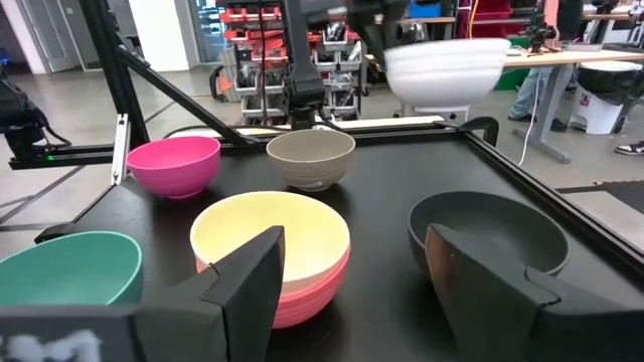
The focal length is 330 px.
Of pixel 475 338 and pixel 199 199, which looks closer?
pixel 475 338

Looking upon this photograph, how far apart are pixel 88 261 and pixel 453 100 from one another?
0.454 m

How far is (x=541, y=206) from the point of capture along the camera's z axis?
479mm

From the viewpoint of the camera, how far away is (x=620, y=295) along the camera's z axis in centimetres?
33.6

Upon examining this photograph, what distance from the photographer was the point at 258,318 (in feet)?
0.253

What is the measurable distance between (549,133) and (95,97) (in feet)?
17.000

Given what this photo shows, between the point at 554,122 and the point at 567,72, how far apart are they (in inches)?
29.22

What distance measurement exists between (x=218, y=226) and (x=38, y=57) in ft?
20.835

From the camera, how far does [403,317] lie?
32.4 centimetres

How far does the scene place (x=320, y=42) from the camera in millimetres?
2075

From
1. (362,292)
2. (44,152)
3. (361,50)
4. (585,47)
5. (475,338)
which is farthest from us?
(585,47)

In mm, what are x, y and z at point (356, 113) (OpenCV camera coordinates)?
(248, -510, 2365)

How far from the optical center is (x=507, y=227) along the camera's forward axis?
1.214ft

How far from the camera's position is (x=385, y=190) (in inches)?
21.49

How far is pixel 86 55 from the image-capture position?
201.59 inches

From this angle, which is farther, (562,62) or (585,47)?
(585,47)

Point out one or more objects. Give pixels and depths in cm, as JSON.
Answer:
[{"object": "peach bowl", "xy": [309, 238], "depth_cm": 35.9}, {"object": "red bowl", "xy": [303, 296], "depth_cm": 26.2}]

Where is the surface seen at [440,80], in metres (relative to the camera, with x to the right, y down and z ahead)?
(0.136, -0.118, 0.375)
